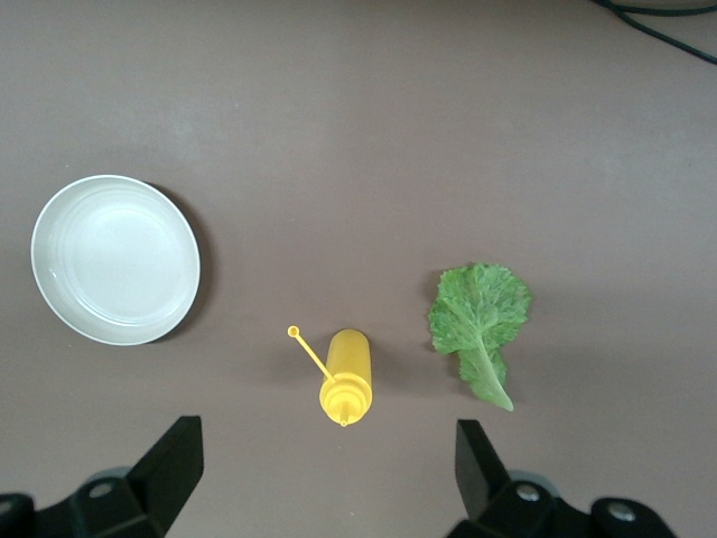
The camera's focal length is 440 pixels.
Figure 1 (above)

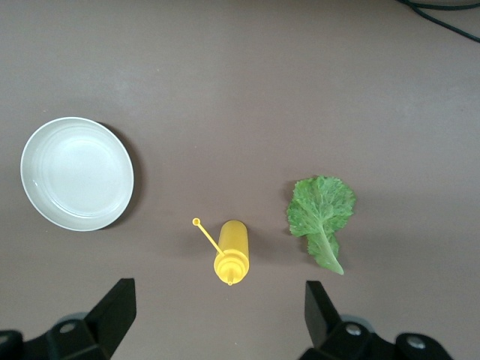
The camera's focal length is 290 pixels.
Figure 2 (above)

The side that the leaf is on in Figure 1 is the right.
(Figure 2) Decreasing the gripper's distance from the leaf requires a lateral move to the right.
